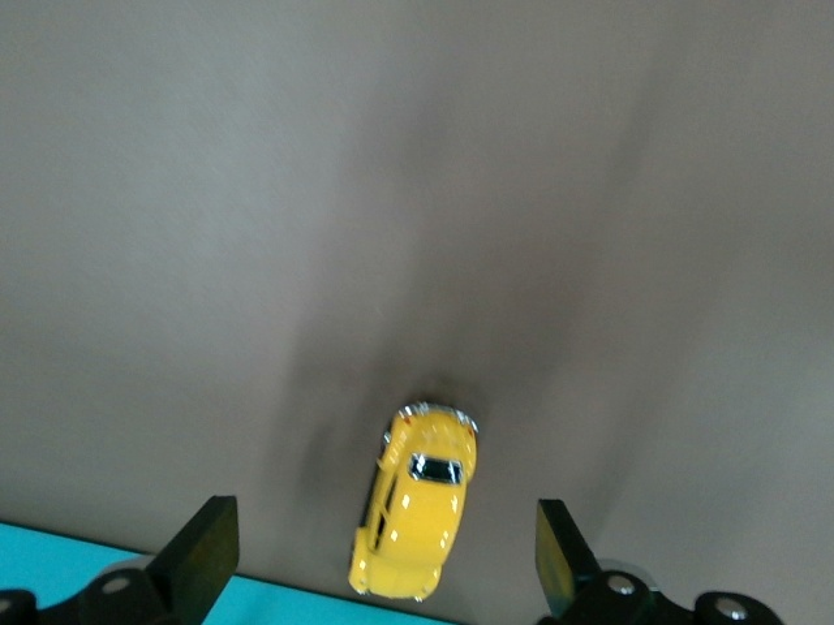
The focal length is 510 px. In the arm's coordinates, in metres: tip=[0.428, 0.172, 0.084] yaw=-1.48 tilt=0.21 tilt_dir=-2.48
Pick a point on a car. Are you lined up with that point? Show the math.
Car: pixel (404, 539)
Going straight down, the gripper lands at: (379, 395)
Offset right in the picture ≈ 0.007 m
Offset up in the picture ≈ -0.054 m
Picture right, in the arm's axes = (cos(yaw), sin(yaw)) = (cos(-1.48), sin(-1.48)) = (0.091, -0.996)
Picture up, in the arm's axes = (-sin(yaw), cos(yaw)) = (0.996, 0.091)
Move = offset right * picture right + offset up * picture up = 0.007 * (0.091, -0.996) + (-0.054) * (0.996, 0.091) = (-0.053, -0.012) m
Goal = tip + move = (0.428, 0.172) + (-0.053, -0.012) = (0.375, 0.160) m
Distance to move = sqrt((-0.053)^2 + (-0.012)^2) = 0.054 m
Lined up (within 0.02 m)? 0.054 >= 0.02, so no
